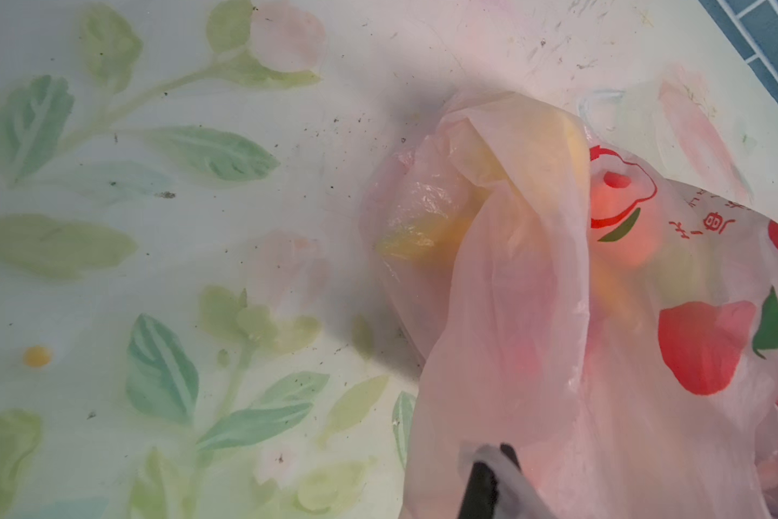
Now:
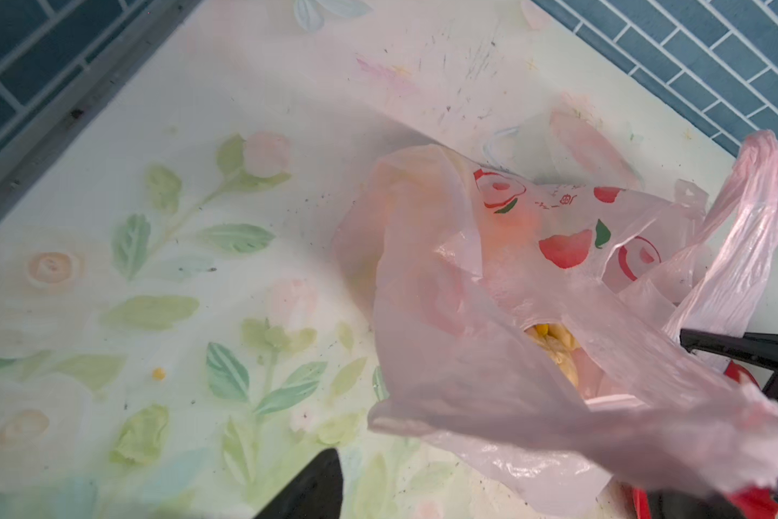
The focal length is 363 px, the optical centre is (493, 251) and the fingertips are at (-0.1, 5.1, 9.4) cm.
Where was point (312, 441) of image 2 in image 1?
[286, 503]
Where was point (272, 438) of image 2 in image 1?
[220, 492]
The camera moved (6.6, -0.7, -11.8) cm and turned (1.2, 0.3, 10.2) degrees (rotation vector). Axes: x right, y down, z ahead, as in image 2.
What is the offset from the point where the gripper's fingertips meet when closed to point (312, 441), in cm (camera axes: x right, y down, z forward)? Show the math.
Match in image 1: (286, 503)
Lens distortion: small
Without the rotation = (286, 503) rotated by (-1.2, -0.3, -10.2) degrees = (330, 549)
Disparity in y = 549 - 441 = 108 px
Pixels from centre = 549 - 251 = 298 px
Depth = (focal length * move down - pixels from centre * move ahead) / disparity = (363 * (-0.7) - 298 * (-11.8)) / 108 = (-254.1 - (-3516.4)) / 108 = 3262.3 / 108 = 30.2 cm
Right of the camera ≈ -15.0 cm
Down from the camera ≈ 14.7 cm
From the fingertips = (right, down, depth) - fingertips = (-15.0, 14.7, 30.2) - (-0.1, 5.1, 9.4) = (-14.9, 9.6, 20.8) cm
Between the fingers? no
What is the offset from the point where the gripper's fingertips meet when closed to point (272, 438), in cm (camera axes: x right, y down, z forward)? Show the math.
Match in image 1: (220, 492)
Lens distortion: small
Without the rotation = (220, 492) rotated by (-1.2, -0.3, -10.2) degrees = (261, 550)
Disparity in y = 550 - 438 = 112 px
Pixels from centre = 550 - 251 = 299 px
Depth = (focal length * move down - pixels from centre * move ahead) / disparity = (363 * (-0.7) - 299 * (-11.8)) / 112 = (-254.1 - (-3528.2)) / 112 = 3274.1 / 112 = 29.2 cm
Right of the camera ≈ -17.7 cm
Down from the camera ≈ 13.9 cm
From the fingertips = (right, down, depth) - fingertips = (-17.7, 13.9, 29.2) - (-0.1, 5.1, 9.4) = (-17.6, 8.8, 19.8) cm
Between the fingers? no
